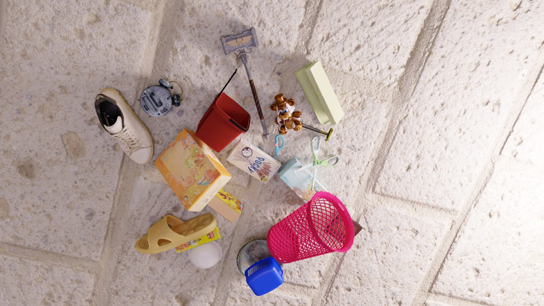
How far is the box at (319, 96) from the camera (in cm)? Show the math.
Edges: (306, 65), (335, 124)
Real size ≈ 19.3 cm
Size in pixels = √((335 − 306)² + (124 − 65)²) = 66 px
Focal length ≈ 390 px
Distance from the camera = focal length × real size ÷ size in pixels = 390 × 19.3 ÷ 66 = 114.0 cm
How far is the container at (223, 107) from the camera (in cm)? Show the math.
Edges: (236, 69), (217, 152)
Real size ≈ 23.8 cm
Size in pixels = √((236 − 217)² + (152 − 69)²) = 85 px
Distance from the camera = focal length × real size ÷ size in pixels = 390 × 23.8 ÷ 85 = 109.2 cm
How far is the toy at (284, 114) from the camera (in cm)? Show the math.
Edges: (281, 93), (294, 130)
Real size ≈ 11.6 cm
Size in pixels = √((294 − 281)² + (130 − 93)²) = 39 px
Distance from the camera = focal length × real size ÷ size in pixels = 390 × 11.6 ÷ 39 = 116.0 cm
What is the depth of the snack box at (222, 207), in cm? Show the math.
Edges: (213, 197), (239, 216)
Real size ≈ 9.9 cm
Size in pixels = √((239 − 213)² + (216 − 197)²) = 32 px
Distance from the camera = focal length × real size ÷ size in pixels = 390 × 9.9 ÷ 32 = 120.7 cm
